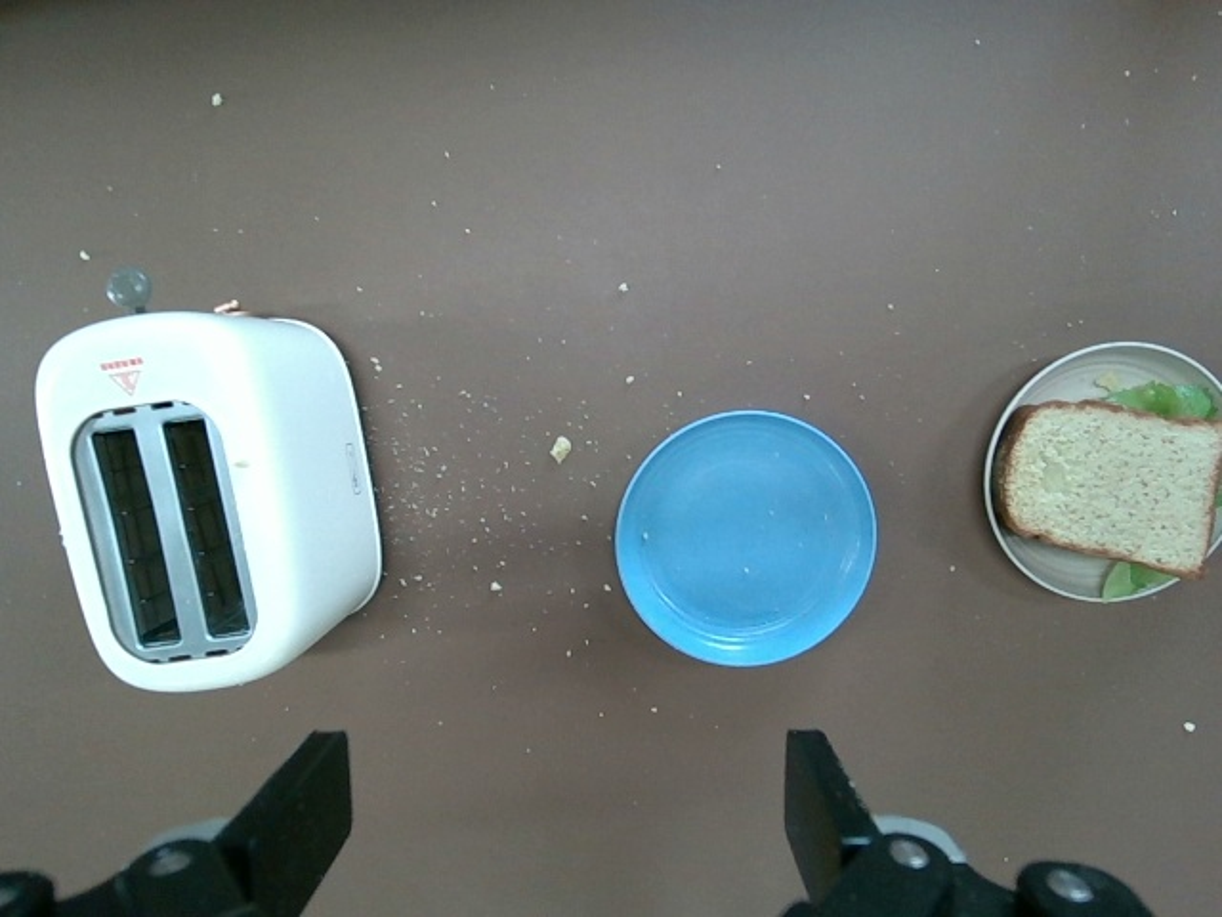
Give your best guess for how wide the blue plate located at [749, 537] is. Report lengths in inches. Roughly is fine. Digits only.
8
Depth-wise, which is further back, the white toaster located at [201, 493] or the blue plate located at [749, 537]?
blue plate
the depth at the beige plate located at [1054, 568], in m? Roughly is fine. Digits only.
0.58
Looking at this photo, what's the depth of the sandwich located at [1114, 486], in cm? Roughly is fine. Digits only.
52
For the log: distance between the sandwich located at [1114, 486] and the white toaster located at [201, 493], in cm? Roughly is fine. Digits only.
61
